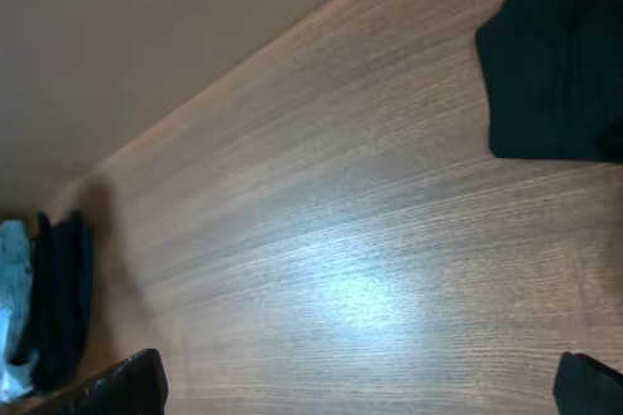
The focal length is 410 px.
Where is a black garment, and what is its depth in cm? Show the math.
Location: (54, 334)
Endpoints: (41, 391), (74, 211)
Span in the image = √((74 − 41)² + (391 − 211)²) = 183 px
True span ≈ 29.1 cm
Depth = focal length × true span ÷ span in the image = 410 × 29.1 ÷ 183 = 65.2 cm
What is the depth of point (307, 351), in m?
0.38
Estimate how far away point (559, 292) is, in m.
0.26
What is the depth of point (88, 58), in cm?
44.2
